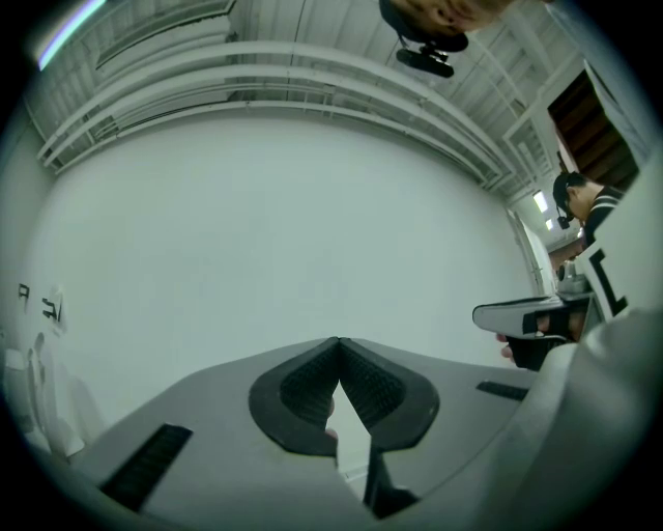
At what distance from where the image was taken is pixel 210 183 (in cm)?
55.0

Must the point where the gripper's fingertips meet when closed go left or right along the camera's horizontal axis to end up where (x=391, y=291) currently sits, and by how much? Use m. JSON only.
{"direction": "right", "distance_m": 0.219}

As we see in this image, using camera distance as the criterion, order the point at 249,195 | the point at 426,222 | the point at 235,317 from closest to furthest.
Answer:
1. the point at 235,317
2. the point at 249,195
3. the point at 426,222

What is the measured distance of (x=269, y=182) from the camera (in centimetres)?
62.6

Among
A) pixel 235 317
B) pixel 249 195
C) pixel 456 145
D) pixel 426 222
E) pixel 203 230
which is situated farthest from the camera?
pixel 456 145

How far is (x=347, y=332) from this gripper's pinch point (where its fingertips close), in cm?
41.8

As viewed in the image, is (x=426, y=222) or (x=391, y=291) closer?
(x=391, y=291)

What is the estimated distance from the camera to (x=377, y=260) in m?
0.62

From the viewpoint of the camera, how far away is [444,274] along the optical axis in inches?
27.21

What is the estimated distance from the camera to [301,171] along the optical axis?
69.2cm

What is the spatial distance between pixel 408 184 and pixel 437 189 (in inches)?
12.58

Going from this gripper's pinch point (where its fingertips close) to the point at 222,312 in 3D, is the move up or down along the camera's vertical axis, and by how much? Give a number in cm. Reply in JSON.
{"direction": "down", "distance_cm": 9.4}

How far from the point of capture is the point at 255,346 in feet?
1.35

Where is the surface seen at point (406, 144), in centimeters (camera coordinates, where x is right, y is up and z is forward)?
(67.1, 109.8, 113.3)

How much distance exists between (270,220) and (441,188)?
1262mm

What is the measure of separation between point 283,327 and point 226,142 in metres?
1.03

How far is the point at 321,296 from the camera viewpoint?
0.52m

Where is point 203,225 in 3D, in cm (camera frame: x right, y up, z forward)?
(-49.0, 15.1, 48.5)

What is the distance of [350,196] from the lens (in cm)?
70.8

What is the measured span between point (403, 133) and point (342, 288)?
1.45m

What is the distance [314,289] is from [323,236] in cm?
20.9

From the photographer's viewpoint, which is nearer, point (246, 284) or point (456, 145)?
point (246, 284)

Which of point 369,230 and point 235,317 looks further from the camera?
point 369,230

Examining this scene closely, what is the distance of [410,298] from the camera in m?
0.59

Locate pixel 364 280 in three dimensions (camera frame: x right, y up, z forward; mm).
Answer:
(117, -56, 572)

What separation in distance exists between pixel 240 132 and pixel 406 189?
109.8cm

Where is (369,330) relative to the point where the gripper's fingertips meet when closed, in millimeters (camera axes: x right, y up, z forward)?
(119, -172, 401)
